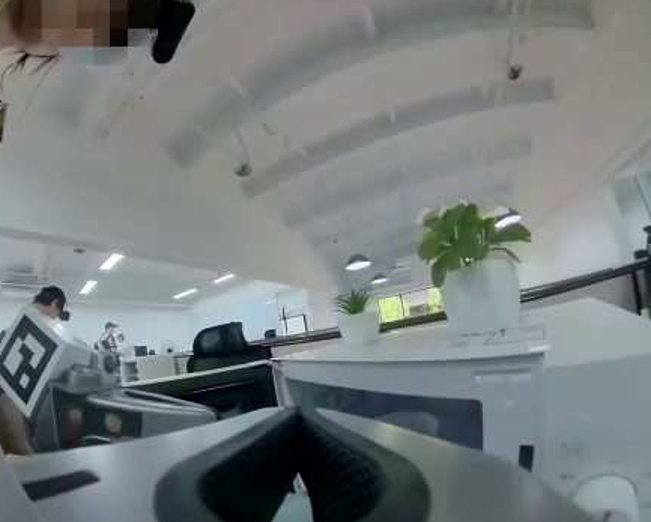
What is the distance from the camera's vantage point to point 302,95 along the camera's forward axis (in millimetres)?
2467

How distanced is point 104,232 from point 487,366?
9.756 ft

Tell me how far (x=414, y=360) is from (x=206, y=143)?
11.043 ft

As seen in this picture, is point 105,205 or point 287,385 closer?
point 287,385

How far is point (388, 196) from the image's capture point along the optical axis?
4.369m

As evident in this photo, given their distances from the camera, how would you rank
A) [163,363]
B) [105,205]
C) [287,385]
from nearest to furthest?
[287,385], [163,363], [105,205]

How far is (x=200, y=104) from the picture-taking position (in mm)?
2130

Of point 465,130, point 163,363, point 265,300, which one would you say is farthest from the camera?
point 265,300

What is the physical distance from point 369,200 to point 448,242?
442.4 centimetres

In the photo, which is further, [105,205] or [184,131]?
[184,131]

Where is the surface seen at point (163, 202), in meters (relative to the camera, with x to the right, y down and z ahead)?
(-2.090, -0.840, 2.553)

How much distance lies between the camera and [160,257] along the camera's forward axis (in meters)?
2.524

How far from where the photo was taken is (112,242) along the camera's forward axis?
186.4 centimetres

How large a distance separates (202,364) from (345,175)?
3676mm

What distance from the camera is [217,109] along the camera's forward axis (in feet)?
7.413

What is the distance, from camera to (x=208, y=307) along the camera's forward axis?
193.97 inches

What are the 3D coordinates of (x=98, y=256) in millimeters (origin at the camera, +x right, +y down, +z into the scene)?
(-3955, -246, 2912)

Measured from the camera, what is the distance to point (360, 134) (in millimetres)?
3215

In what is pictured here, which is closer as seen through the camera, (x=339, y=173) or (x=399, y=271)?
(x=339, y=173)

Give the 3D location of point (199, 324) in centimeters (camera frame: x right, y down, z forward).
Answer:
(-299.2, 143.6, 472.3)

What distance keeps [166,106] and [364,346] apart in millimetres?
3043

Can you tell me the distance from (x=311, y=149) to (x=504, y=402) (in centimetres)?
368.3

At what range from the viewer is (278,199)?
4148mm
